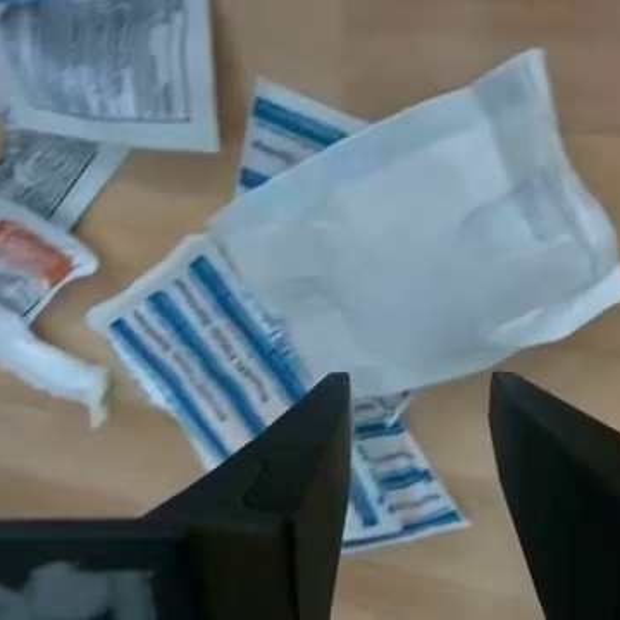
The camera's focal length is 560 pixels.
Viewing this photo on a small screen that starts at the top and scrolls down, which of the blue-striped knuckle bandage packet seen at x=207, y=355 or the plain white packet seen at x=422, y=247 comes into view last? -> The blue-striped knuckle bandage packet
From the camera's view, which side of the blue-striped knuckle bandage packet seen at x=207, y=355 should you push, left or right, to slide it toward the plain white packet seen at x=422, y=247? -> Left
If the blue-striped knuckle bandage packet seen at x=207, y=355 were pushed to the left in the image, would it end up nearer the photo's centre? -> No
